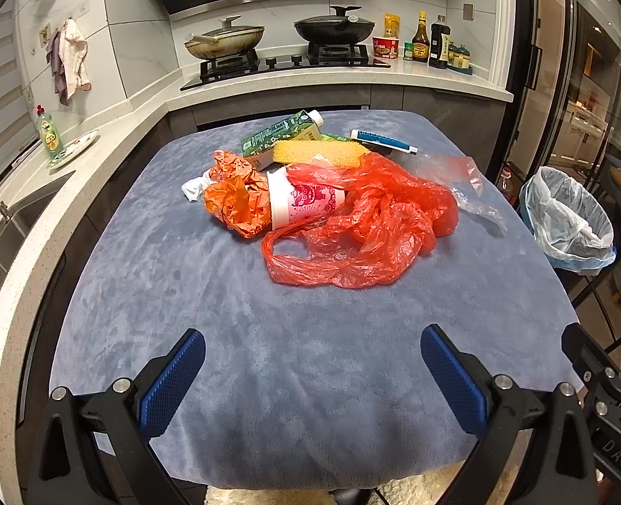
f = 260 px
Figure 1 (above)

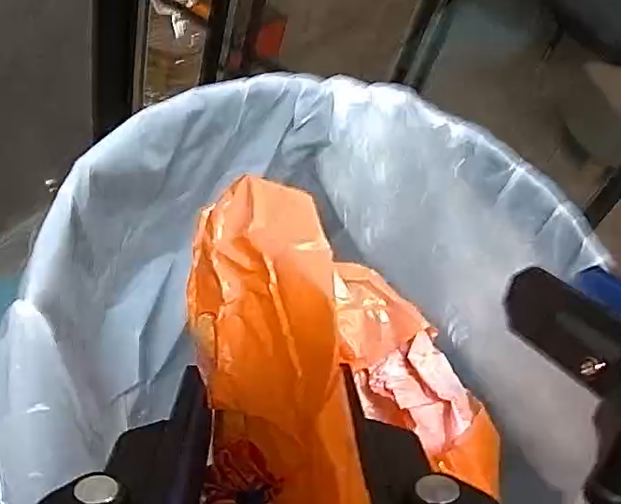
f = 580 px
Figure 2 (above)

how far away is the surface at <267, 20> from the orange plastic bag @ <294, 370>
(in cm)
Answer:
69.4 centimetres.
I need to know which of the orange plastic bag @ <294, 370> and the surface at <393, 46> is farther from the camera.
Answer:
The surface at <393, 46>.
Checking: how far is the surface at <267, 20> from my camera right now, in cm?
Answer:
70.7 centimetres.
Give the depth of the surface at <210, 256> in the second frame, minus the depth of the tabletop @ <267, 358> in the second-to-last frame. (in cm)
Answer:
-11.4 centimetres.
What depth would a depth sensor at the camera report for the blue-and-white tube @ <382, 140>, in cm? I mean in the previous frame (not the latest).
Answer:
34.1 centimetres.
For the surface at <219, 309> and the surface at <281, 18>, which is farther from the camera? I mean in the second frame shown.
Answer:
The surface at <281, 18>.
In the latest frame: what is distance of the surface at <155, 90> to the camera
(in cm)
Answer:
109.1 centimetres.
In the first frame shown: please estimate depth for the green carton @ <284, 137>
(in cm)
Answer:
36.5 centimetres.
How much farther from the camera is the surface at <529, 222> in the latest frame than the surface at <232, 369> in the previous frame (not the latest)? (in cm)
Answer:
5.4 centimetres.
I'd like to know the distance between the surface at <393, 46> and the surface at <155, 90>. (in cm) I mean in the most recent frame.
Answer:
64.4 centimetres.
